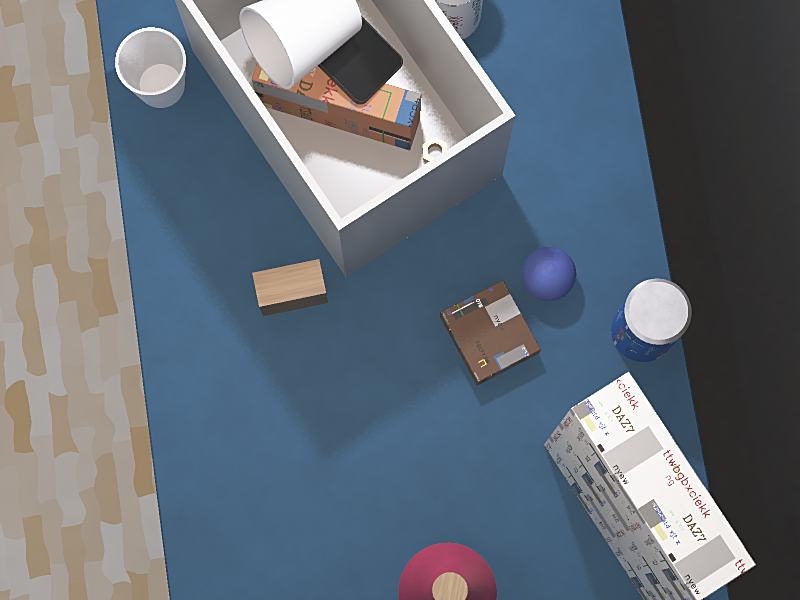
How much farther from the camera is the spot at (x=85, y=63) than the cup at pixel (x=152, y=66)? Tell me briefly. Estimated 0.66 m.
How much farther from the camera is the spot at (x=118, y=286) than the ball at pixel (x=548, y=274)? Tell me briefly. Estimated 0.70 m.
Find out if the spot at (x=94, y=82) is farther than 5 m from the camera
(Y/N) N
Report the depth value at the block at pixel (x=290, y=287). Tell me briefly. Approximately 1.81 m.
Estimate how far from the lens the spot at (x=396, y=62) is. Answer in a sentence. It's 1.81 m away.
Please report the distance between the lens and the spot at (x=400, y=543). Tell me briefly. Depth: 1.82 m.
How much distance separates the camera from the spot at (x=312, y=190)? Answer in a sentence. It's 1.66 m away.
